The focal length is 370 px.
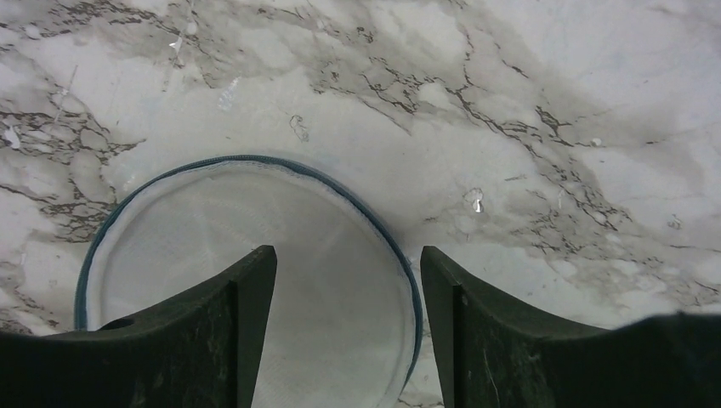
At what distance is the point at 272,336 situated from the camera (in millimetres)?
184

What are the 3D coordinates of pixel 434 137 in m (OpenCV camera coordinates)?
(0.031, -0.031, 0.164)

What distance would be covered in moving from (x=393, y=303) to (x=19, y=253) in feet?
0.589

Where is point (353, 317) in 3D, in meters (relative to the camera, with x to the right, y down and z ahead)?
(-0.005, 0.055, 0.182)

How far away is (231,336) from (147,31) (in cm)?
13.3

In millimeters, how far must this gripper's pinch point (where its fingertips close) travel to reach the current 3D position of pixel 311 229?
30

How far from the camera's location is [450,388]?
0.104 m

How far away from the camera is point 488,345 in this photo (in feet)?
0.234

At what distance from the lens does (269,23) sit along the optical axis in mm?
153

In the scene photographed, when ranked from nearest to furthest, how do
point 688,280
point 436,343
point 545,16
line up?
point 436,343, point 545,16, point 688,280

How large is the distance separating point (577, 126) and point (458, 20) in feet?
0.231

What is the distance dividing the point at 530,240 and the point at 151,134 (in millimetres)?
180

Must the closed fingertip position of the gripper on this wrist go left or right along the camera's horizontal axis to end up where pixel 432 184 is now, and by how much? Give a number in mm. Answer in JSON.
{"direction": "right", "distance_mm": 38}

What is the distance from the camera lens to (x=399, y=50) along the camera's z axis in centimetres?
15.6

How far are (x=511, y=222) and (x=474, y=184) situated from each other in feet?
0.085

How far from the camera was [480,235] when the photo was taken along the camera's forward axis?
17.3 centimetres

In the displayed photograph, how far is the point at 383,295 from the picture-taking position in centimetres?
17.9

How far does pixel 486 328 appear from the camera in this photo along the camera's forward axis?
0.072 metres

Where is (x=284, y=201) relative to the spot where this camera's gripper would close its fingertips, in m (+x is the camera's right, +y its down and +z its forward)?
(-0.029, -0.021, 0.020)

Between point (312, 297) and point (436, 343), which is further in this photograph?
point (312, 297)

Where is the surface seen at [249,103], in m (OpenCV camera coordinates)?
(-0.049, -0.045, 0.160)

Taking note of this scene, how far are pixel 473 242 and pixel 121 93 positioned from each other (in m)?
0.171

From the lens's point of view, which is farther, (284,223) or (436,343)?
(284,223)

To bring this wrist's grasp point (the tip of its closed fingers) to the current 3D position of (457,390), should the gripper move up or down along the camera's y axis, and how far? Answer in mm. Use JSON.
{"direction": "down", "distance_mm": 30}

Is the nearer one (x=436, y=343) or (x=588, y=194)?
(x=436, y=343)

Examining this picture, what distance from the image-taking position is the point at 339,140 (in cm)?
16.3

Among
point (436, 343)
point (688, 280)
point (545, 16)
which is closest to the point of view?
point (436, 343)
